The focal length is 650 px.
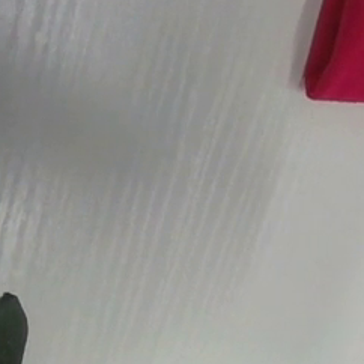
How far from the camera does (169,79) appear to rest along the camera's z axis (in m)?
0.17

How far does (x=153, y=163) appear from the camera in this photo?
182 mm

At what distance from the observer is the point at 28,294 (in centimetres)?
17.5

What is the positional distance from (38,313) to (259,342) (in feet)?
0.30

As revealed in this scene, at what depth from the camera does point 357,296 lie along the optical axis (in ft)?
0.84

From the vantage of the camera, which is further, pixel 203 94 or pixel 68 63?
pixel 203 94

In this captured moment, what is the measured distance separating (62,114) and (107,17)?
2.6cm

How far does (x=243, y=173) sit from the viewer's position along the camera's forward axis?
0.658ft

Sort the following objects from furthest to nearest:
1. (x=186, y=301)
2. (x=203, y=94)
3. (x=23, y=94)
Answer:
(x=186, y=301)
(x=203, y=94)
(x=23, y=94)

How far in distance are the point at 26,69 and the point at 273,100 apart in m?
0.08

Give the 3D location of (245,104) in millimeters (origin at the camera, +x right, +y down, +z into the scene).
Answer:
(19, -22, 191)

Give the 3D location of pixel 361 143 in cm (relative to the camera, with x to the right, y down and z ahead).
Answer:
(6.2, -1.3, 22.4)

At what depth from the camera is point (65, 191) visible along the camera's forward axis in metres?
0.17

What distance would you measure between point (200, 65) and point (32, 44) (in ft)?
0.15

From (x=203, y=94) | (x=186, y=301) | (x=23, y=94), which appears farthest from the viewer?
(x=186, y=301)

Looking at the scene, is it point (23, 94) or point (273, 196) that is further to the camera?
point (273, 196)

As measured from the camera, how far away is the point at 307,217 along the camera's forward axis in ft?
0.73

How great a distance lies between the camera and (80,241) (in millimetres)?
178

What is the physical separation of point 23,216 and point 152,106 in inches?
1.74

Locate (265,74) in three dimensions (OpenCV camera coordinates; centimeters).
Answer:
(2.4, -3.1, 19.1)

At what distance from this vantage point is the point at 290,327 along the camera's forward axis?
9.46 inches

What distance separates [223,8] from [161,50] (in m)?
0.02

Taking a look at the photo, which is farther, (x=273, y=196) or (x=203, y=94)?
(x=273, y=196)
